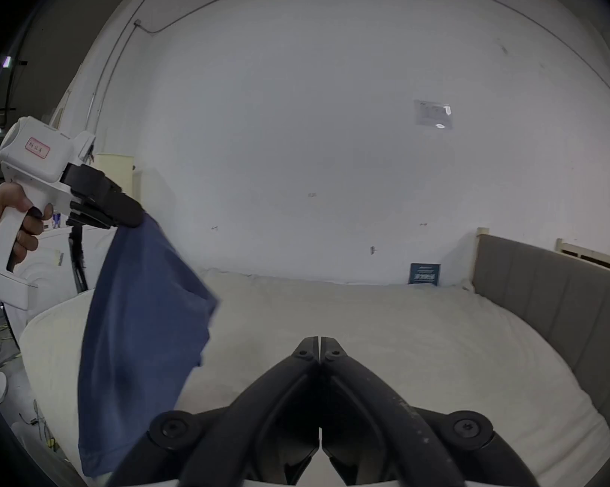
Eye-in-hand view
By my estimate, pixel (352,66) is 946 mm from the camera.
Pixel (246,146) sits deeper in the scene than pixel (293,300), by 313 mm.
Looking through the camera, pixel (418,258) is about 1038 mm away.
Pixel (383,283) is at a depth of 1102 mm.
The camera is separated from pixel (288,165) by 1133 mm.
The camera is separated from pixel (377,87) by 941 mm.
